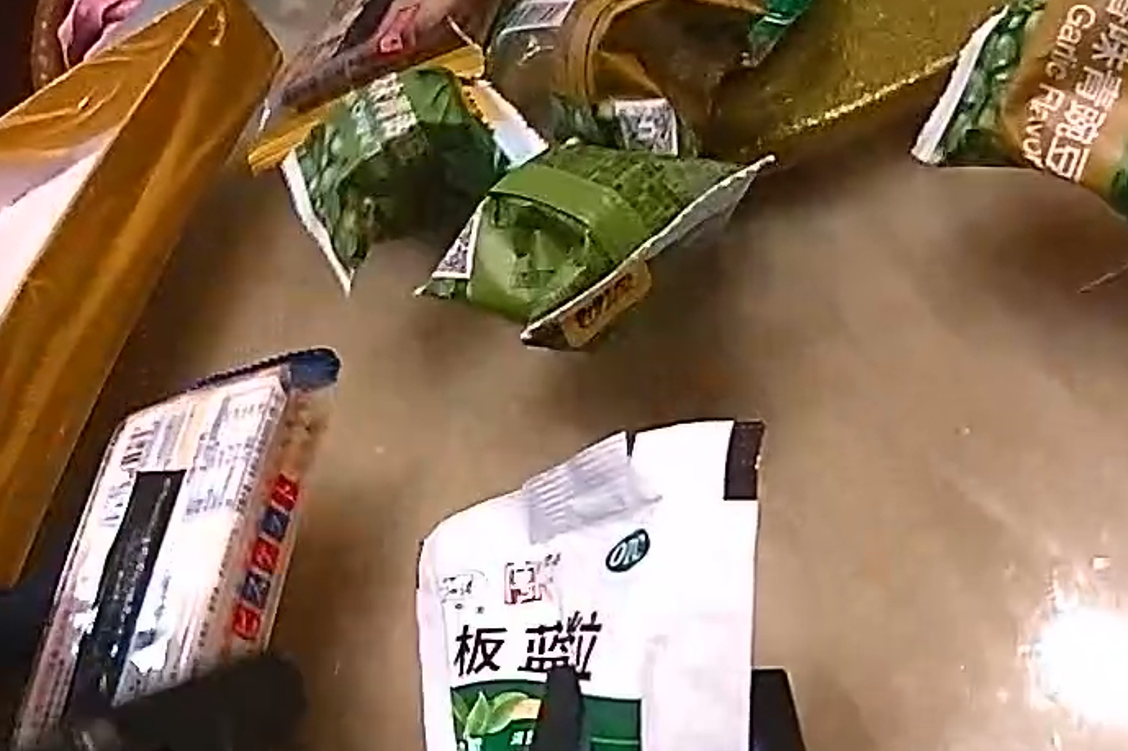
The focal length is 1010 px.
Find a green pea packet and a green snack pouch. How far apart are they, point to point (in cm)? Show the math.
Green pea packet: pixel (400, 154), depth: about 21.3 cm
Green snack pouch: pixel (564, 242), depth: about 17.7 cm
Gap in the image plane: about 5.0 cm
Depth gap = 21.3 - 17.7 = 3.6 cm
Distance = sqrt(gap in the image plane^2 + depth gap^2) = sqrt(5.0^2 + 3.6^2) = 6.2 cm
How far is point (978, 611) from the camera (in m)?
0.163
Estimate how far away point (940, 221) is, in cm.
21.2
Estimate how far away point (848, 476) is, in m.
0.188
